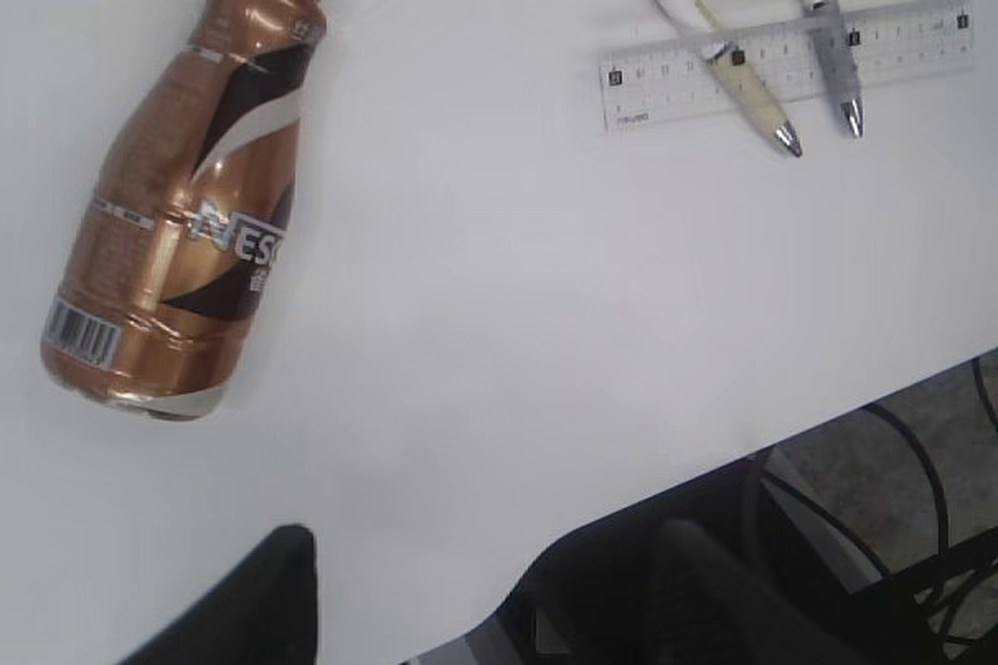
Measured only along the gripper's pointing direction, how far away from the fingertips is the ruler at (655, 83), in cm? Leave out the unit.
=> 23.8
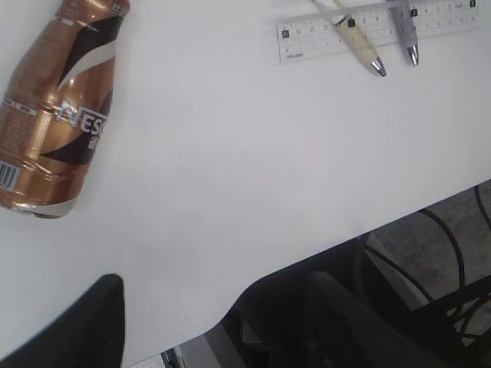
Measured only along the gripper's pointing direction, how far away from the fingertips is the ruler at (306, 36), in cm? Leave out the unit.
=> 23.8
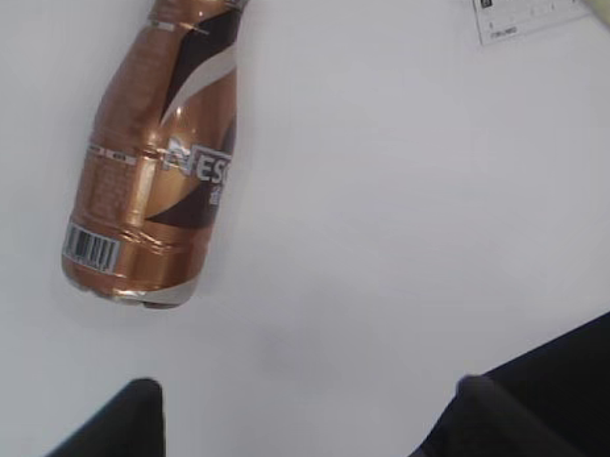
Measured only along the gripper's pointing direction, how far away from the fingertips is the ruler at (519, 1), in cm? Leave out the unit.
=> 22.3
